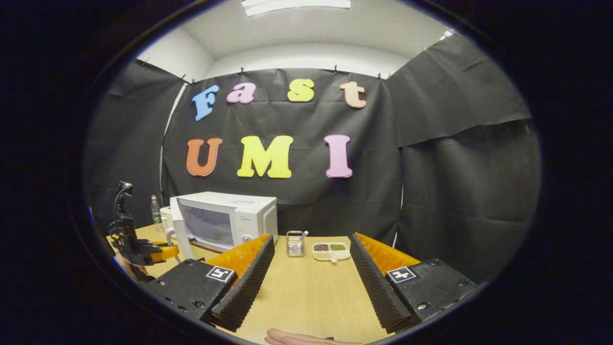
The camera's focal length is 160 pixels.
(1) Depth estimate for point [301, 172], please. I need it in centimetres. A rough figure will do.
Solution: about 92 cm
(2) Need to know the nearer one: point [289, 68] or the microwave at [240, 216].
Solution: the microwave at [240, 216]
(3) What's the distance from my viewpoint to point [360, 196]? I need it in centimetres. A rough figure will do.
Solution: about 91 cm
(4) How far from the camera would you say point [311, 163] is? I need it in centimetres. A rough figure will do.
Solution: about 93 cm
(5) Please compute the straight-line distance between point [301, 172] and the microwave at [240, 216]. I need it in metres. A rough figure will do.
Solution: about 0.52 m
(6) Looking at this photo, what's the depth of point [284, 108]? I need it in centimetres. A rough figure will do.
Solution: about 95 cm
